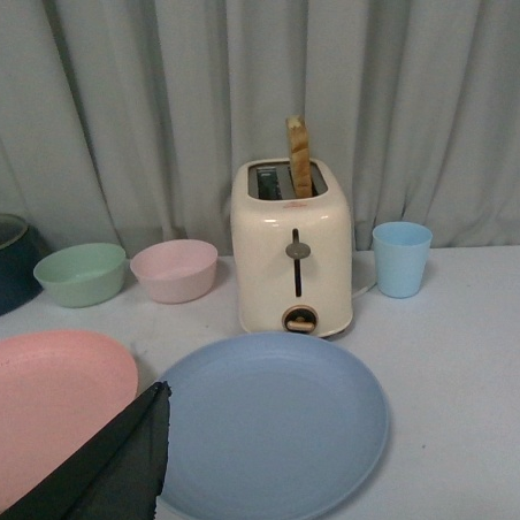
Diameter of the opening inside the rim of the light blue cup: 6.9 centimetres
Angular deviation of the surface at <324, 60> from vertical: 4°
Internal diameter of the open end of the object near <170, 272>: 10.6 centimetres
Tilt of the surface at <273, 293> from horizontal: 89°
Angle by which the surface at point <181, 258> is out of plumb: 33°
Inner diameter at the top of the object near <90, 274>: 11.0 centimetres
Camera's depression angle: 27°
